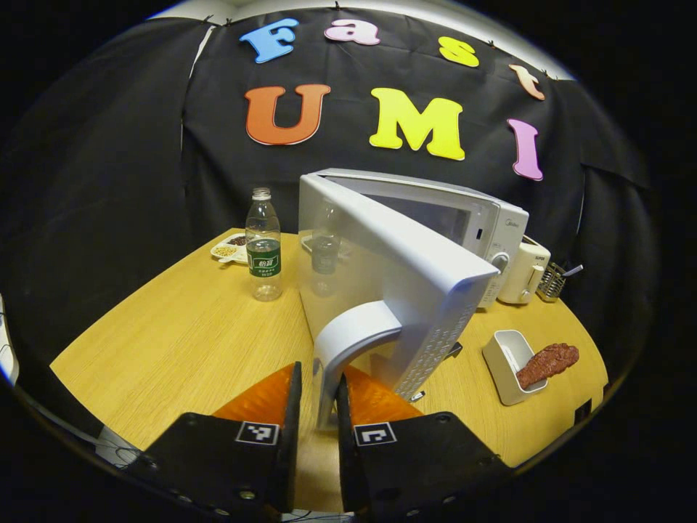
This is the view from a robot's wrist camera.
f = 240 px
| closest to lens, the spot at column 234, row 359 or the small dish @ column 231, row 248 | spot at column 234, row 359 |
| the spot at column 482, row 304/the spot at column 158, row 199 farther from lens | spot at column 158, row 199 |
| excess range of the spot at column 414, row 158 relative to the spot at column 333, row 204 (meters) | 0.520 |
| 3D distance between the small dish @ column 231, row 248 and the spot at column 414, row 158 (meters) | 0.671 |
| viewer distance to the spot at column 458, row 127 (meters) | 0.648 |
